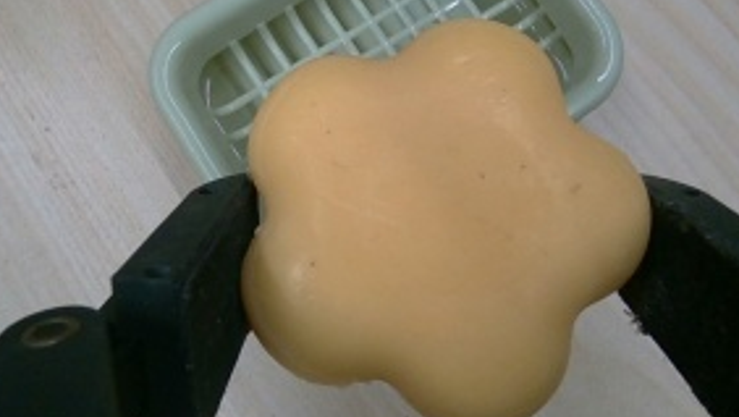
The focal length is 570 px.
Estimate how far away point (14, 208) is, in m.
0.181
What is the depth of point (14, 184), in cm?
18.2
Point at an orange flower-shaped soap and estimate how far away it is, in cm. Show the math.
Location: (454, 226)
Edge pixels: (251, 151), (626, 276)
Size in pixels = sqrt((626 - 251)**2 + (276 - 151)**2) = 395 px
Real size ~ 5.5 cm
Depth = focal length * real size / size in pixels = 570 * 5.5 / 395 = 7.9 cm
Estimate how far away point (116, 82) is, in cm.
18.8
